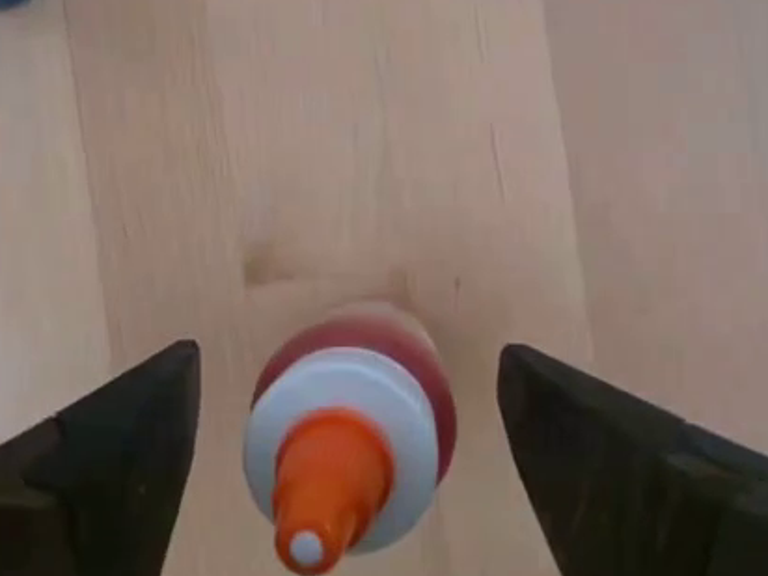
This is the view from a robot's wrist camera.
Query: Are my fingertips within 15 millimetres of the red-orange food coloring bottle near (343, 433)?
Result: No.
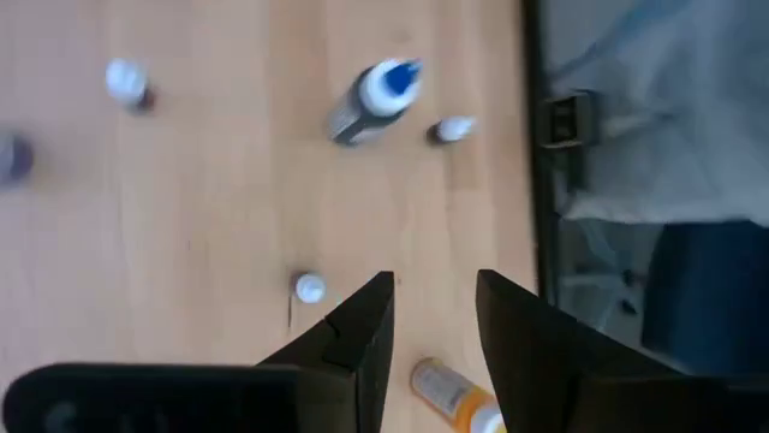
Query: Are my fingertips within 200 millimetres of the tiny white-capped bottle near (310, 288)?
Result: Yes.
